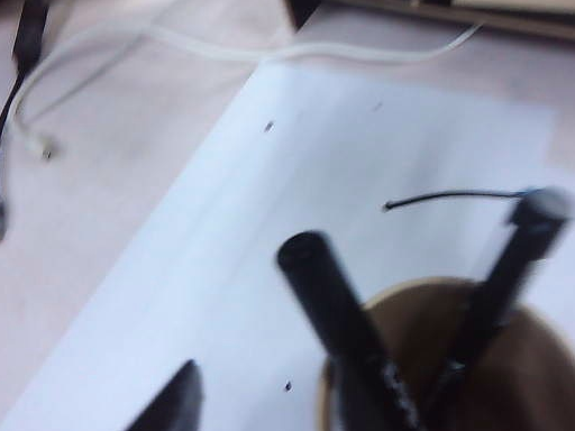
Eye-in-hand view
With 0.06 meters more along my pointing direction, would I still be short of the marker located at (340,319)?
no
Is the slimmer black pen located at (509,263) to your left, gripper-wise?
no
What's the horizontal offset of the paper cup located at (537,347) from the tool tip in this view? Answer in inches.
Measured sideways from the fingers, the position of the paper cup located at (537,347) is 2.9 inches to the right.
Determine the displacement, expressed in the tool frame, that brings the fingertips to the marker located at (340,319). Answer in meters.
In the gripper frame, the offset from the fingertips to the marker located at (340,319) is 0.014 meters to the right, 0.023 meters down and 0.032 meters forward.
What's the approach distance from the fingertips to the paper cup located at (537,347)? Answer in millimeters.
Looking down the gripper's axis, the fingertips are behind the paper cup located at (537,347) by 42 millimeters.
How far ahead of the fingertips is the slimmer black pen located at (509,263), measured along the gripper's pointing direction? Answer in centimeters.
The forward distance from the fingertips along the gripper's axis to the slimmer black pen located at (509,263) is 4.3 centimeters.
